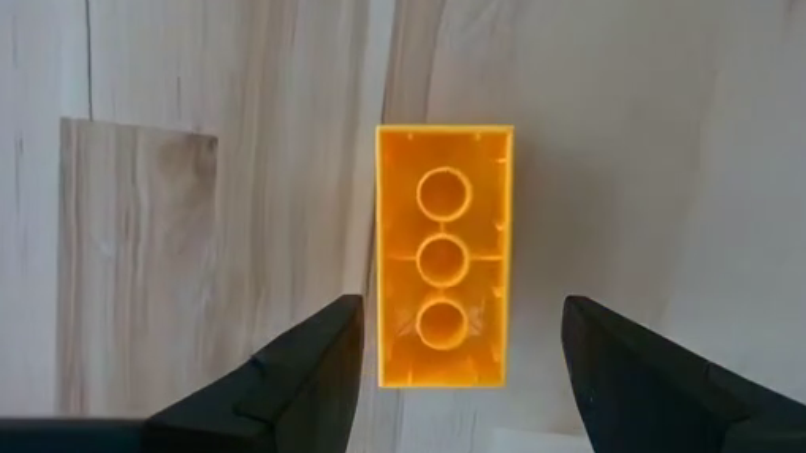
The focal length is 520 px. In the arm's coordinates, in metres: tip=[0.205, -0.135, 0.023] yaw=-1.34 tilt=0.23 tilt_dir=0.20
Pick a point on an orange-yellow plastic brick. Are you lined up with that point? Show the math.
Orange-yellow plastic brick: at (444, 254)
Spot straight below the gripper: (467, 306)
Offset right in the picture ≈ -0.006 m
Offset up in the picture ≈ 0.013 m
Picture right, in the arm's axes = (cos(yaw), sin(yaw)) = (cos(-1.34), sin(-1.34)) = (0.229, -0.973)
Picture up, in the arm's axes = (-sin(yaw), cos(yaw)) = (0.973, 0.229)
Move = offset right × picture right + offset up × picture up = -0.006 × (0.229, -0.973) + 0.013 × (0.973, 0.229) = (0.011, 0.009) m
New position = tip + move = (0.205, -0.135) + (0.011, 0.009) = (0.216, -0.126) m
Distance to move = √(0.011² + 0.009²) = 0.014 m
Lined up (within 0.02 m)? 0.014 < 0.02, so yes
